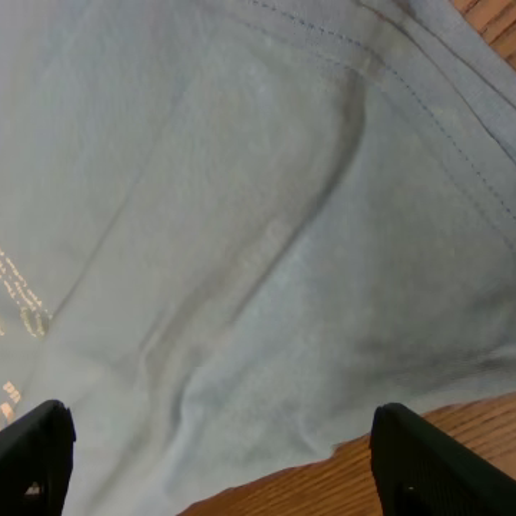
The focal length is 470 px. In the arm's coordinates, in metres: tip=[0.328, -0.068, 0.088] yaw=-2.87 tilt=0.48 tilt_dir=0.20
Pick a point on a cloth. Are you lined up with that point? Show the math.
Cloth: at (230, 220)
Where the gripper would land: (342, 260)
Offset right in the picture ≈ -0.048 m
Offset up in the picture ≈ 0.008 m
Picture right, in the arm's axes = (cos(yaw), sin(yaw)) = (cos(-2.87), sin(-2.87)) = (-0.963, -0.268)
Picture up, in the arm's axes = (-sin(yaw), cos(yaw)) = (0.268, -0.963)
Move = offset right · picture right + offset up · picture up = -0.048 · (-0.963, -0.268) + 0.008 · (0.268, -0.963) = (0.048, 0.005) m
Goal = tip + move = (0.328, -0.068) + (0.048, 0.005) = (0.376, -0.063) m
Length of the move = √(0.048² + 0.005²) = 0.048 m
Lined up (within 0.02 m)? 0.048 ≥ 0.02, so no
